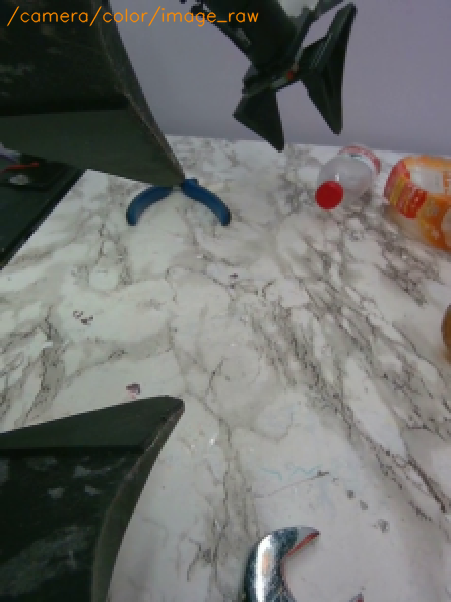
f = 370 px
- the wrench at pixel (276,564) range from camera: 0.155 m
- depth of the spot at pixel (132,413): 0.127 m
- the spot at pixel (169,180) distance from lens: 0.147 m
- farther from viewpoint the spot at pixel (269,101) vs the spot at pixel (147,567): the spot at pixel (269,101)
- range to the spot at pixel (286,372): 0.252 m
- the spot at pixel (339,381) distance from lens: 0.249 m
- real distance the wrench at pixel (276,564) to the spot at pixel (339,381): 0.125 m
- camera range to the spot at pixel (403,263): 0.386 m
